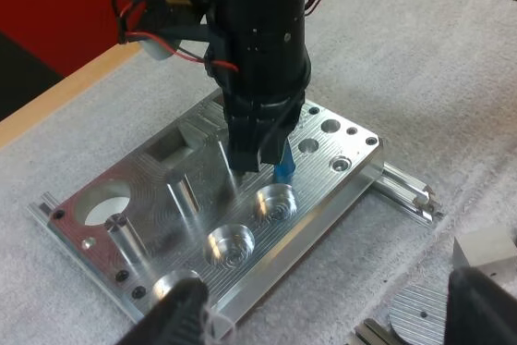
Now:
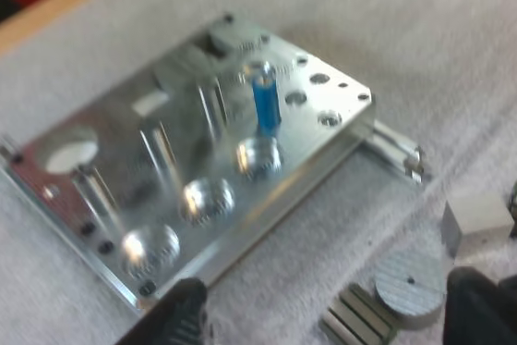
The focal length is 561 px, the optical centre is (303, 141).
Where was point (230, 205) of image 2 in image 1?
[251, 249]
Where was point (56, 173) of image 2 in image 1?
[93, 225]
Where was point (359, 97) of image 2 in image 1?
[367, 142]
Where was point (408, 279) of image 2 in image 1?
[421, 314]
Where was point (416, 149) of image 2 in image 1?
[425, 188]
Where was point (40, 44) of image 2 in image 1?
[76, 109]
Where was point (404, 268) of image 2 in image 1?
[417, 303]
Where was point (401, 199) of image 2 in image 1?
[413, 236]
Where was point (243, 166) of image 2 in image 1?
[261, 211]
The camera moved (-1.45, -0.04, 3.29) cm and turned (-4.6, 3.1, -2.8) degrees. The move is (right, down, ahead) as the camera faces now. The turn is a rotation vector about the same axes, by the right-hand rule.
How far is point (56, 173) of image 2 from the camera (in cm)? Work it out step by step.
Same point in image 1: (93, 225)
Lens distortion: small
With the camera's turn undone = (93, 225) rotated by (4.6, -3.1, 2.8) degrees = (57, 170)
Disparity in y = 170 - 173 = -3 px, too small to triangulate
Depth by eye ≈ 41.8 cm
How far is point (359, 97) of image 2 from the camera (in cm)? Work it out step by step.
Same point in image 1: (367, 142)
Lens distortion: small
With the camera's turn undone = (367, 142) rotated by (4.6, -3.1, 2.8) degrees = (338, 99)
Disparity in x = 338 - 359 = -21 px
Pixels from centre = 338 - 303 = 35 px
Depth = (focal length · move right - pixels from centre · move ahead) / disparity = (561 · (-1.45) - 35 · 3.29) / (-21) = (-813.45 - 115.15) / (-21) = -928.6 / (-21) = 44.2 cm
